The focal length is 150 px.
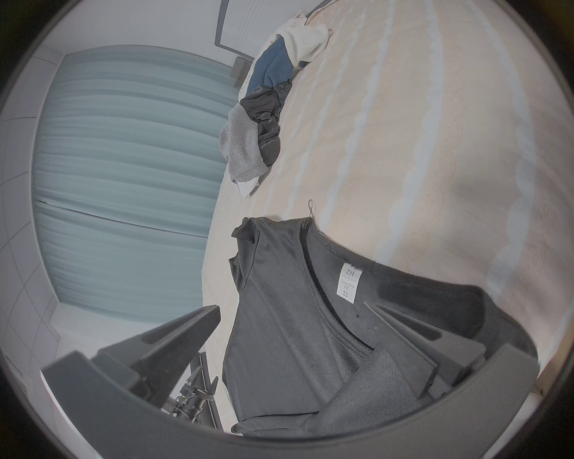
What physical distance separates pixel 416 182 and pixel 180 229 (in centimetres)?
182.3

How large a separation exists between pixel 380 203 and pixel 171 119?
1.721 meters

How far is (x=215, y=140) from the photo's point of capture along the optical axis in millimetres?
1271

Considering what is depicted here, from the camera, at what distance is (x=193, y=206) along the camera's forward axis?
1.423m

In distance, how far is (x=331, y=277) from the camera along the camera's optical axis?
143 millimetres

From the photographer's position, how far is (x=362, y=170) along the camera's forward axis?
0.437ft

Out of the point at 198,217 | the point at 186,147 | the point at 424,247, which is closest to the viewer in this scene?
the point at 424,247

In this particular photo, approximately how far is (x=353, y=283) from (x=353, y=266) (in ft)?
0.048

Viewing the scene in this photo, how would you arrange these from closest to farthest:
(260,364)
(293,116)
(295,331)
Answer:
(295,331) → (260,364) → (293,116)

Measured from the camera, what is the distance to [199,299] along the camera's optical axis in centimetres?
190.0

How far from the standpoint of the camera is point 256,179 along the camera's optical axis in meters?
0.327

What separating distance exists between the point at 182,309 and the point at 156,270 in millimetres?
765

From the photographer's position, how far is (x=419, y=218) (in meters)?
0.087

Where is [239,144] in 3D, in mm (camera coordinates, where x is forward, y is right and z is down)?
(292, -98, -177)

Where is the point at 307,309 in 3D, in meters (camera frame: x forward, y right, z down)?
(0.161, 0.023, 0.089)

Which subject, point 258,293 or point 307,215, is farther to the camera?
point 258,293

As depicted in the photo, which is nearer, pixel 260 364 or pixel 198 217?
pixel 260 364

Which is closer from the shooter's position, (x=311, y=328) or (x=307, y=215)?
(x=311, y=328)

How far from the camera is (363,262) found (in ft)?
0.386

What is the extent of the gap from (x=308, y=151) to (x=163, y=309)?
2.599 meters

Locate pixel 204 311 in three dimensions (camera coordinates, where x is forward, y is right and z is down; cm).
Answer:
(7.7, -4.7, 4.7)

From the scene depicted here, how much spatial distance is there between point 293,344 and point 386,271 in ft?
0.471

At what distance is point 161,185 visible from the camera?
3.952 ft
